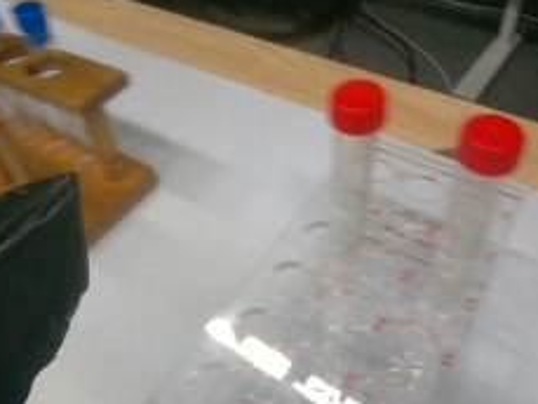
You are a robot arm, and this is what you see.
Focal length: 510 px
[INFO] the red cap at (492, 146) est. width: 18 mm
